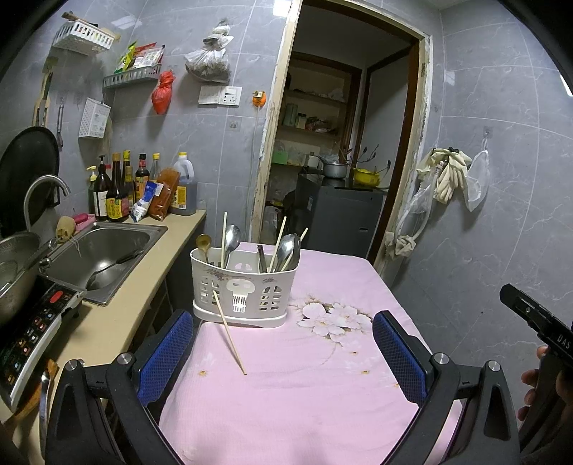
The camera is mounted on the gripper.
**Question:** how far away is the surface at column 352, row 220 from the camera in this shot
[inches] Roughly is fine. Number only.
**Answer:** 57

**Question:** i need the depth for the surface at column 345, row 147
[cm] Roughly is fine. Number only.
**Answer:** 198

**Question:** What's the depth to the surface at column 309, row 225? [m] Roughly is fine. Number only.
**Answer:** 1.44

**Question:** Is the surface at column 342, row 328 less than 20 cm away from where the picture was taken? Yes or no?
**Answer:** no

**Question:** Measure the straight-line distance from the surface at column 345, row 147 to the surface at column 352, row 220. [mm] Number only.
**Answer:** 993

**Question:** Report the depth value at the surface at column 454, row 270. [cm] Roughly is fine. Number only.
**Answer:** 75

